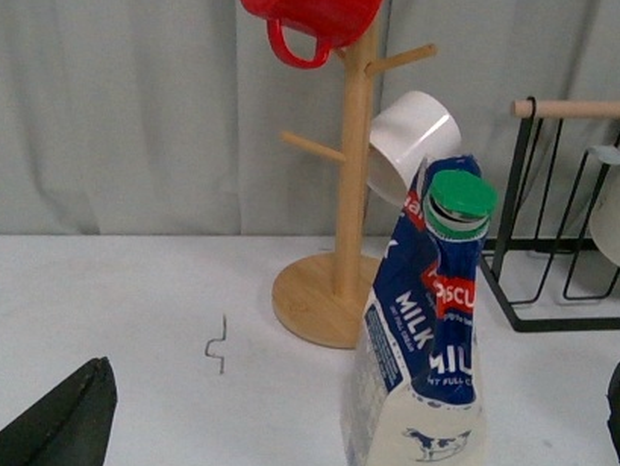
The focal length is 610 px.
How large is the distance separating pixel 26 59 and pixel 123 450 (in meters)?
0.33

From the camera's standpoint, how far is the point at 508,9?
0.49 meters

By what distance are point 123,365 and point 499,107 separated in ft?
1.28

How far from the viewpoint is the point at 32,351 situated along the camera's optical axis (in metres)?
0.47

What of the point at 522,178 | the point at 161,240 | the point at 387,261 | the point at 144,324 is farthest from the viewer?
the point at 161,240

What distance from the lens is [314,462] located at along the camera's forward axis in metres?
0.39

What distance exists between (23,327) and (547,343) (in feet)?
1.42

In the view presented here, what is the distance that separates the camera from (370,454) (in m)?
0.34

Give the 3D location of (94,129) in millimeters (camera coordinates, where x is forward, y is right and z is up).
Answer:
(528, -190, 91)

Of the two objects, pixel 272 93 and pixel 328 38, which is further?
pixel 272 93

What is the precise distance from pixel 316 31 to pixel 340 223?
16.1 centimetres

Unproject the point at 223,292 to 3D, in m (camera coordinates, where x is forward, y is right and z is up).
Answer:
(0.546, -0.078, -0.053)

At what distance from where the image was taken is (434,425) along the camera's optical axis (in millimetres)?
310

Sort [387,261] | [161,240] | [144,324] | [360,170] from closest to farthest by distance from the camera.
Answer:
[387,261]
[360,170]
[144,324]
[161,240]

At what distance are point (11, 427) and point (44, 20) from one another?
0.48 m

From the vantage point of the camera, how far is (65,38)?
475mm

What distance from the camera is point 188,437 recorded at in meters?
0.40

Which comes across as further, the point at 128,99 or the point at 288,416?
the point at 128,99

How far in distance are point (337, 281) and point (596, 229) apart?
0.22 meters

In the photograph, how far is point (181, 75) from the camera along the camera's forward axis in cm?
50.7

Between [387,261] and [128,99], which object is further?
[128,99]

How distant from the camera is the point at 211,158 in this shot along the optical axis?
56.0 centimetres

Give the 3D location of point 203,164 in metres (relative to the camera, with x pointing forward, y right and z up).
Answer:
(0.563, -0.099, 0.064)
